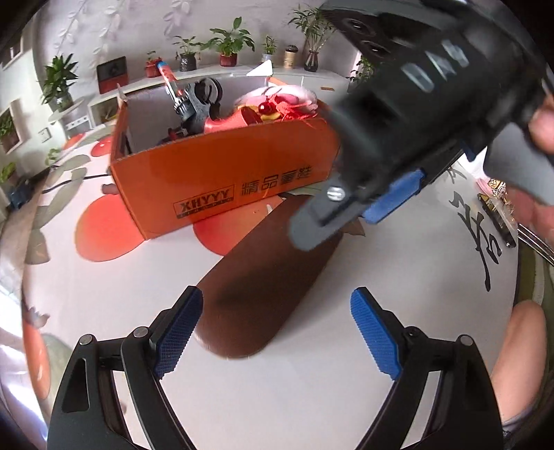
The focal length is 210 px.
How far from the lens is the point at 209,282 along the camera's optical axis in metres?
0.158

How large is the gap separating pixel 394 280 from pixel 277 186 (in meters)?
0.160

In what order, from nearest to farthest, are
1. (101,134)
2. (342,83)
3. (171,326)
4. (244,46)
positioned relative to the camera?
(171,326) → (101,134) → (244,46) → (342,83)

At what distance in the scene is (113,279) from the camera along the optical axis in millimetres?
151

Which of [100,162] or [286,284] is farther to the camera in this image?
[100,162]

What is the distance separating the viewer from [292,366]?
135 millimetres

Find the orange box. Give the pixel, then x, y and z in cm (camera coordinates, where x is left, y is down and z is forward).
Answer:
(221, 173), at (4.4, -4.5, 17.2)

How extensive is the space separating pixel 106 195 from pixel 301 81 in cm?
144.4

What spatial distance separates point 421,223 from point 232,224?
0.835 ft

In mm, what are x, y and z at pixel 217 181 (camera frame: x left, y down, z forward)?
(48, -39, 176)

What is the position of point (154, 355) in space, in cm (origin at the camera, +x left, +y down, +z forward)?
(4.5, 4.8, 6.0)

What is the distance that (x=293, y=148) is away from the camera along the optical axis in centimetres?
19.2

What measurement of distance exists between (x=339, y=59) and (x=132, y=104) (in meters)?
1.925

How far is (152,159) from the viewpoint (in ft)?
0.420

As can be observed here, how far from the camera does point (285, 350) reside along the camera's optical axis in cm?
14.3

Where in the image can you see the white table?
(311, 381)

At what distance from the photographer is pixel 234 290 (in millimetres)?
157

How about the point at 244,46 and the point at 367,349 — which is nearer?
the point at 367,349

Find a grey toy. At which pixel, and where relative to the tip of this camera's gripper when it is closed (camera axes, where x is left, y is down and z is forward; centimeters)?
(193, 100), offset (8.3, -16.7, 5.3)

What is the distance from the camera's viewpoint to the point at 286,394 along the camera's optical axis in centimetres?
12.1
